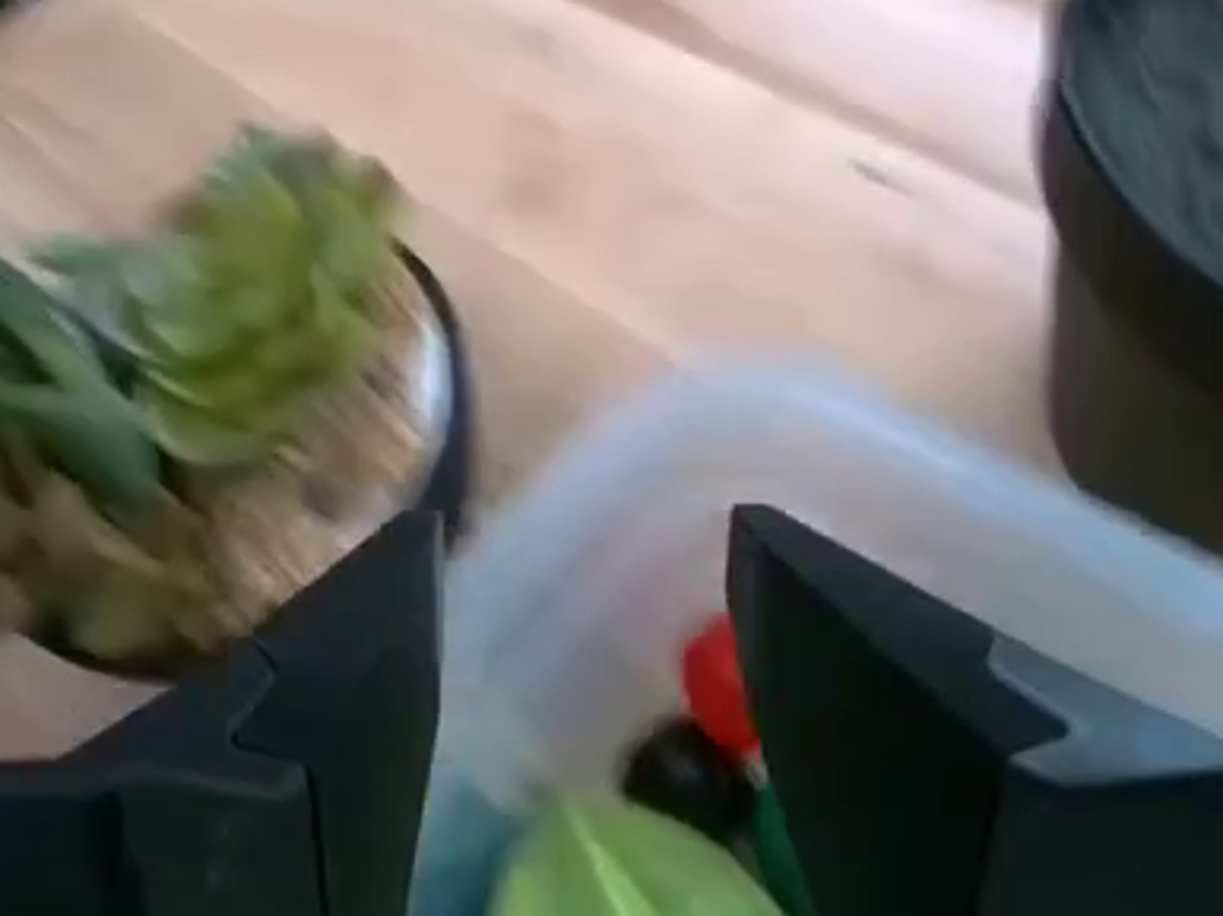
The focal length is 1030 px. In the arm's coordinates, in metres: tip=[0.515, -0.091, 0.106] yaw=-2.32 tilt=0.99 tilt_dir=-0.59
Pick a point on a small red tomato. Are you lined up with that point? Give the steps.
Small red tomato: pixel (711, 670)
Spot straight below the gripper: (679, 750)
Offset right in the image ≈ 0.007 m
Offset up in the image ≈ 0.010 m
Image right, in the arm's axes = (cos(yaw), sin(yaw)) = (cos(-2.32), sin(-2.32)) = (-0.681, -0.732)
Image up, in the arm's axes = (-sin(yaw), cos(yaw)) = (0.732, -0.681)
Move = offset right × image right + offset up × image up = 0.007 × (-0.681, -0.732) + 0.010 × (0.732, -0.681) = (0.003, -0.012) m
Target = tip + move = (0.515, -0.091) + (0.003, -0.012) = (0.518, -0.103) m
Length of the move = √(0.003² + (-0.012)²) = 0.012 m
Lined up (within 0.02 m)? 0.012 < 0.02, so yes
